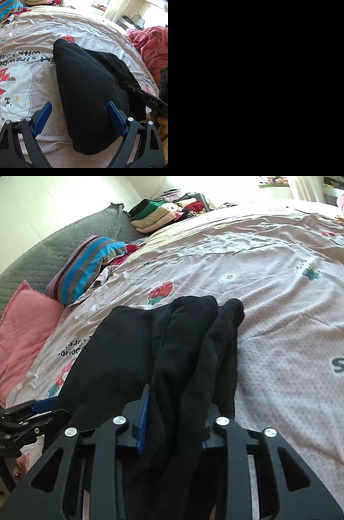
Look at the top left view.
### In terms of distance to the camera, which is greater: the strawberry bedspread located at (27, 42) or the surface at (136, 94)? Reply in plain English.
Of the strawberry bedspread located at (27, 42) and the surface at (136, 94), the one farther from the camera is the strawberry bedspread located at (27, 42).

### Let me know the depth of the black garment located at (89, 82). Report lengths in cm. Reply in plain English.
The black garment located at (89, 82) appears at a camera distance of 12 cm.

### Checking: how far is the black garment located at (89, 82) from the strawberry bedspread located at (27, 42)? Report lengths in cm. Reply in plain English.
In the real scene, the black garment located at (89, 82) and the strawberry bedspread located at (27, 42) are separated by 25 cm, point to point.

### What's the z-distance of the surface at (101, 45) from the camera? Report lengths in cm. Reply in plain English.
The depth of the surface at (101, 45) is 34 cm.

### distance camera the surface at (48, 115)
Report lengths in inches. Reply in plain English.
Along the camera's viewing axis, the surface at (48, 115) is 4 in out.

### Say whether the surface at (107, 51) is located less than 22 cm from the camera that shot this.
No

